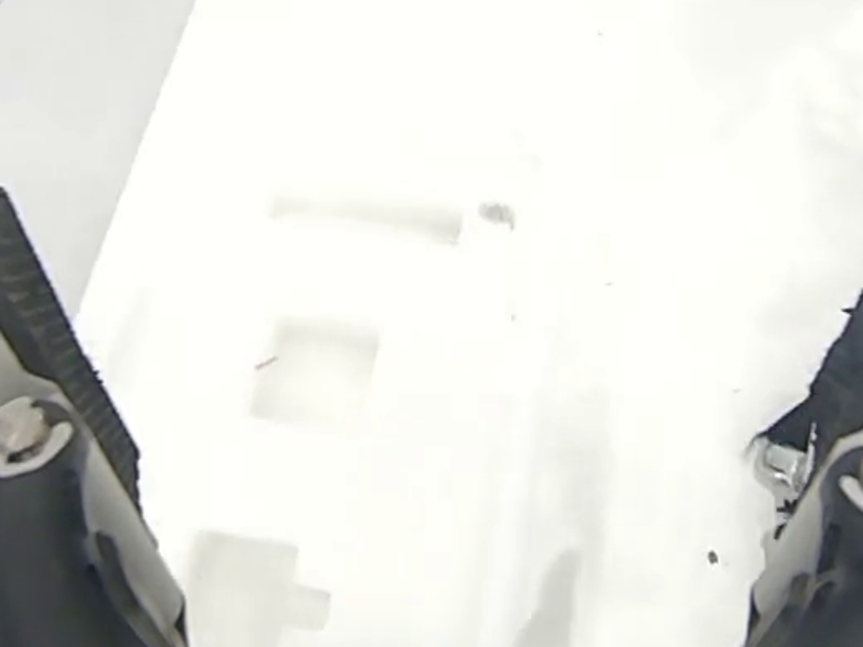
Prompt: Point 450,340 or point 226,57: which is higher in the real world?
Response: Point 450,340 is higher.

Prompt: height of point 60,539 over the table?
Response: Its height is 10.7 inches.

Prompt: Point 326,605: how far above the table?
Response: It's 1.3 inches up.

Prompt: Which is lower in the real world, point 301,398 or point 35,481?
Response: It's point 301,398.

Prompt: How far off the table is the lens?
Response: It's 13.9 inches up.

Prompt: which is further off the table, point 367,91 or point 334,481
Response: It's point 334,481.

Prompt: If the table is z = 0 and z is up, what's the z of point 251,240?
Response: It's 1.1 inches up.

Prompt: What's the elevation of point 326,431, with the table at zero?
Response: Its height is 1.2 inches.

